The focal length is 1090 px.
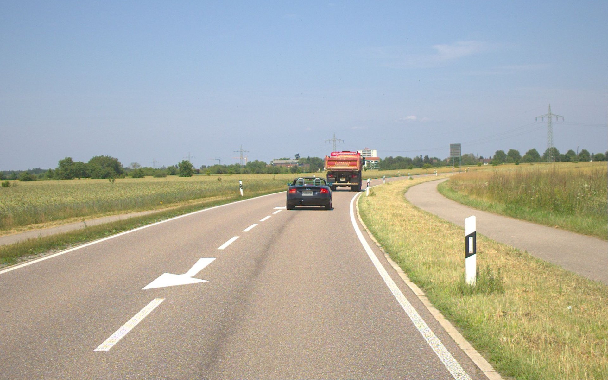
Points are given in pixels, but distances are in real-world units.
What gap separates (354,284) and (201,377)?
6.74 meters

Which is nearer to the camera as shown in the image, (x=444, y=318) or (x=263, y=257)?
(x=444, y=318)

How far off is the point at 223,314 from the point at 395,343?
2408 millimetres

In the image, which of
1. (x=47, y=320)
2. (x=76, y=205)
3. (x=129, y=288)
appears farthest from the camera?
(x=76, y=205)

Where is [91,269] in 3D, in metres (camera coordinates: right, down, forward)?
(-3.20, 1.25, 16.47)

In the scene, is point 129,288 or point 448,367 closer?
point 448,367

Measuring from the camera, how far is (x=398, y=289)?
1395 centimetres

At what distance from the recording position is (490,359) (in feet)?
29.0

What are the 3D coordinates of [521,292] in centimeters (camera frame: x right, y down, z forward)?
(265, 127, 1309)

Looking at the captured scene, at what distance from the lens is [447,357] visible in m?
8.98

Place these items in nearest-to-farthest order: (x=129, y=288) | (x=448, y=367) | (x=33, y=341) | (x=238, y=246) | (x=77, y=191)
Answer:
(x=448, y=367) < (x=33, y=341) < (x=129, y=288) < (x=238, y=246) < (x=77, y=191)

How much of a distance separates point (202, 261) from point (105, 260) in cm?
163

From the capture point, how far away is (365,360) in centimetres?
877

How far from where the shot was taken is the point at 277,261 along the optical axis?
713 inches

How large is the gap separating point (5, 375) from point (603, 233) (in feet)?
70.9

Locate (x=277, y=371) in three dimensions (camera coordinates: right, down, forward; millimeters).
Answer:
(-190, 1403, 8271)

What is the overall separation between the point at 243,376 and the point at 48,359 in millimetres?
1730

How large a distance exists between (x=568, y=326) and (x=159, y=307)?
4.57 m

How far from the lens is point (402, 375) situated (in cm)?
811

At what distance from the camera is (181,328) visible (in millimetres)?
10375

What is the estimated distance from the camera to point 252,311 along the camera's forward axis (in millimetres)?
11726

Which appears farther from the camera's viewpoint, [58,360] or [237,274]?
[237,274]

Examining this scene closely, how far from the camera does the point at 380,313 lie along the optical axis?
11695mm
